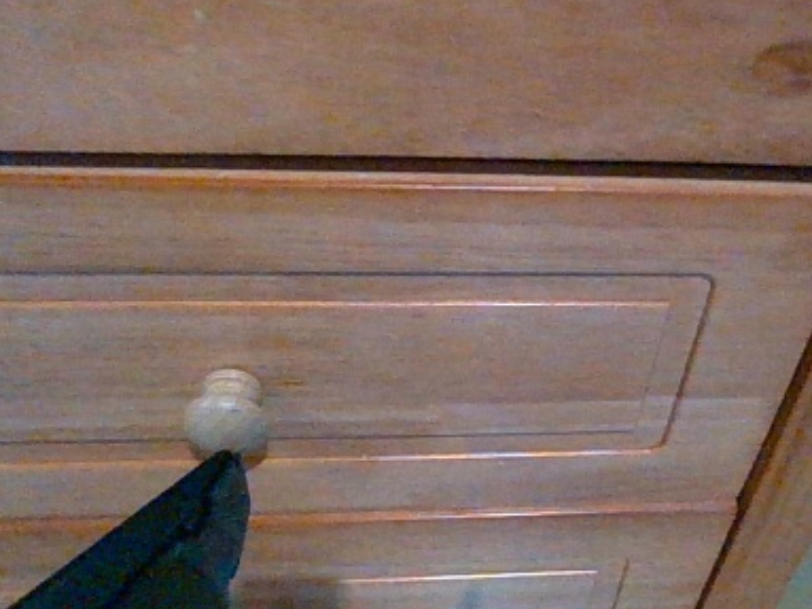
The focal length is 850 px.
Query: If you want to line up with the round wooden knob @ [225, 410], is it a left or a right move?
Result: Left.
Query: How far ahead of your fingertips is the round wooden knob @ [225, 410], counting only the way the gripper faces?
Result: 0.127 metres.
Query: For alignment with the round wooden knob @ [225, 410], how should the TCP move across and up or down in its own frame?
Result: 0.093 metres to the left, then 0.083 metres down.
